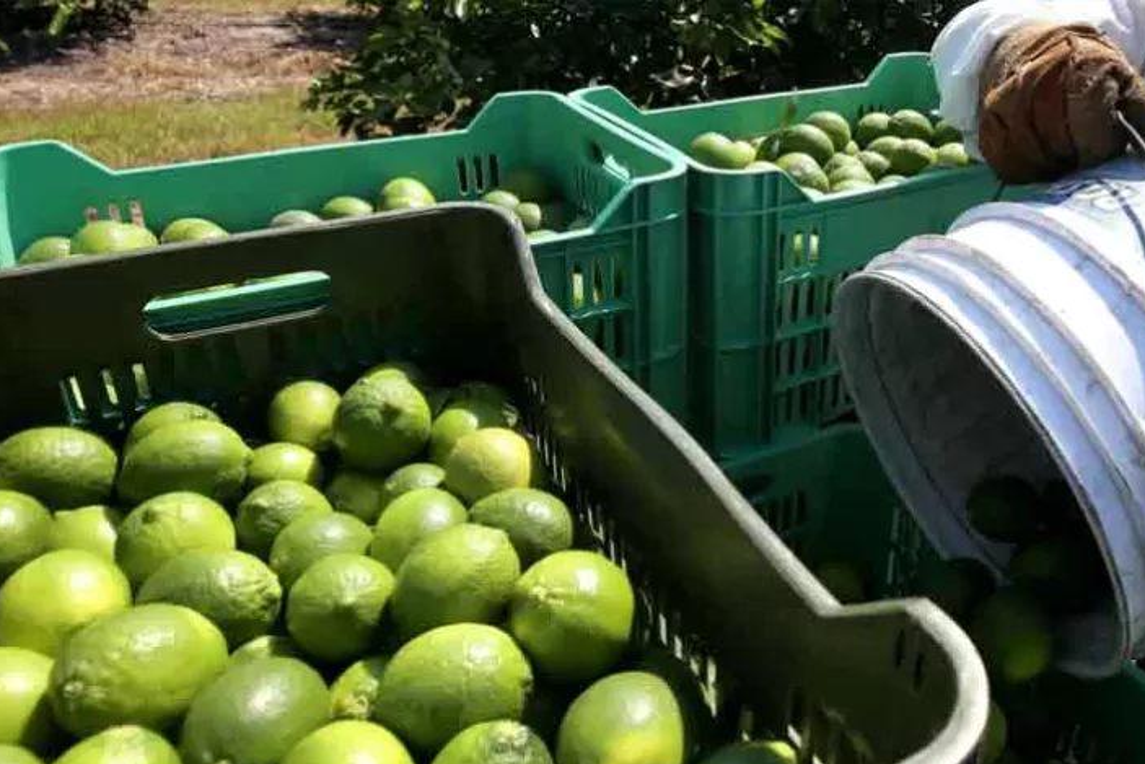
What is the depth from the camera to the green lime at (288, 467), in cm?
64.3
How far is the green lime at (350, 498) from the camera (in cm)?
65.2
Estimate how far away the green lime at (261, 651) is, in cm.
55.6
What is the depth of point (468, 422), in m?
0.657
